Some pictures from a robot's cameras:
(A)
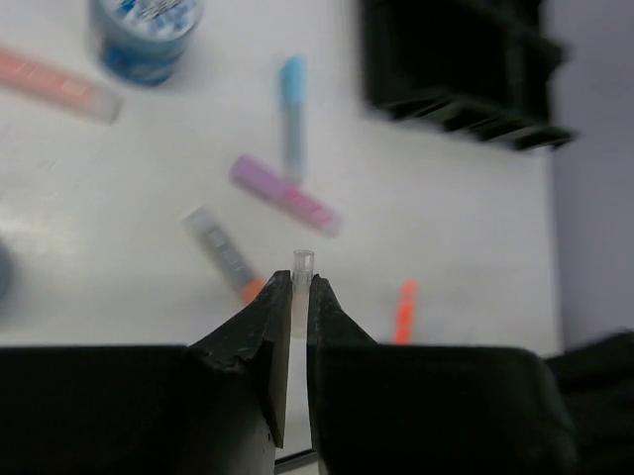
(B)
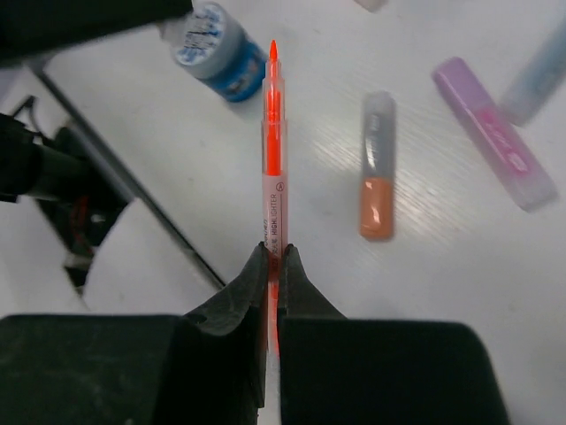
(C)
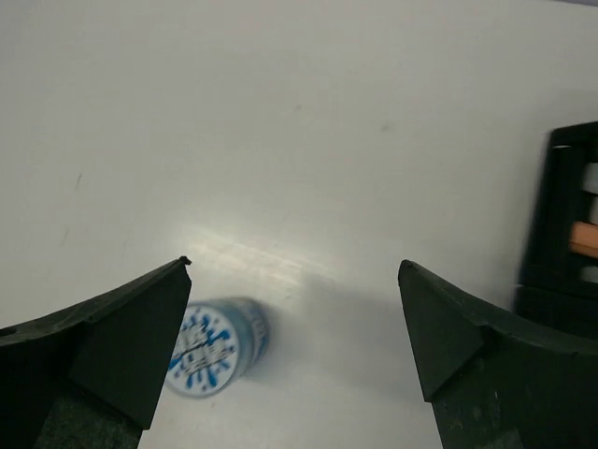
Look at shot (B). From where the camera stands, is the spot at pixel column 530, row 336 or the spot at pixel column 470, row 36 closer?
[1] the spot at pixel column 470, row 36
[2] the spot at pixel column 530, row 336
2
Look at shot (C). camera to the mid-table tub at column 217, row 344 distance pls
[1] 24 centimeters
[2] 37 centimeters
1
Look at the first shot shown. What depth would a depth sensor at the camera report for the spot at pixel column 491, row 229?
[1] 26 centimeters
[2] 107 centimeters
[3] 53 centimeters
3
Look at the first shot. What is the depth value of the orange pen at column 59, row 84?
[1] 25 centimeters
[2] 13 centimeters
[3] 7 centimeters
1
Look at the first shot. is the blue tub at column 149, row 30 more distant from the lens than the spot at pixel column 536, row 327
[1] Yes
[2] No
2
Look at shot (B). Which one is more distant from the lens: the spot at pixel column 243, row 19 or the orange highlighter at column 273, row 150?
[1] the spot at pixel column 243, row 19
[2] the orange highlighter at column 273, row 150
1
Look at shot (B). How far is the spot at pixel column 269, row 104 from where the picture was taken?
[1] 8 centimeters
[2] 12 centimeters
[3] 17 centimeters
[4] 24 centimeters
2
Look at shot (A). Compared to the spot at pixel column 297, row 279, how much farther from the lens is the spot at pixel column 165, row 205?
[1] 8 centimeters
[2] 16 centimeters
2
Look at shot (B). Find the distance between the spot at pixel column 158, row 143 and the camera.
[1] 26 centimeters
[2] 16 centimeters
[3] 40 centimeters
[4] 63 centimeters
3
